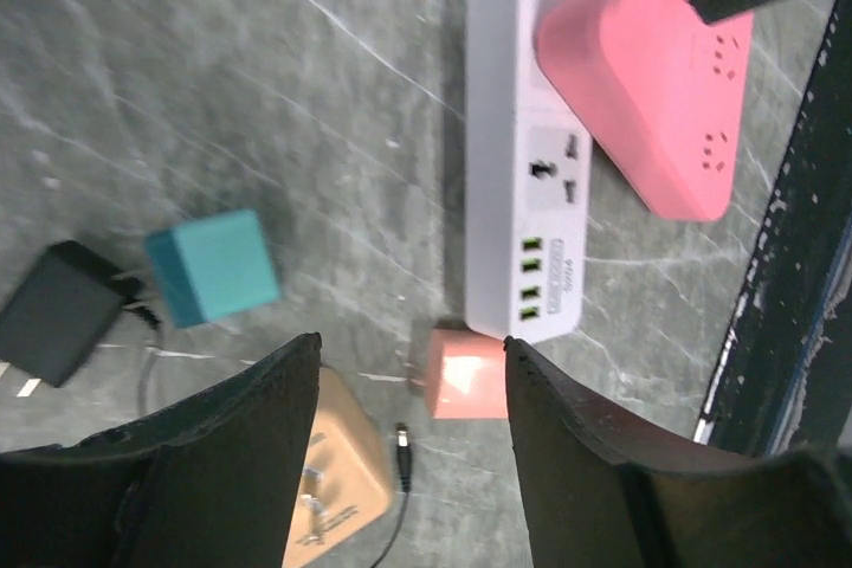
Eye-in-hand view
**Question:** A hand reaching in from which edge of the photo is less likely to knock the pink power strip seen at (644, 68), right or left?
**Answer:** left

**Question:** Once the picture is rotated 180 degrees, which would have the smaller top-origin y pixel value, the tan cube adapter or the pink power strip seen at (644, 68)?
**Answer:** the tan cube adapter

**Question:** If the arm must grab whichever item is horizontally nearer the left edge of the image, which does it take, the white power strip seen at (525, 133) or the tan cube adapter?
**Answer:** the tan cube adapter

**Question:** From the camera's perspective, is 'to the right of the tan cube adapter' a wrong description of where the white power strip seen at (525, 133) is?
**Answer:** no

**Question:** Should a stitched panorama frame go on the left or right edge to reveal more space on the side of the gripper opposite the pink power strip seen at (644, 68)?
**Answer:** left

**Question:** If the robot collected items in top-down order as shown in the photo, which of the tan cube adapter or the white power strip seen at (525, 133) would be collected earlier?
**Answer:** the white power strip

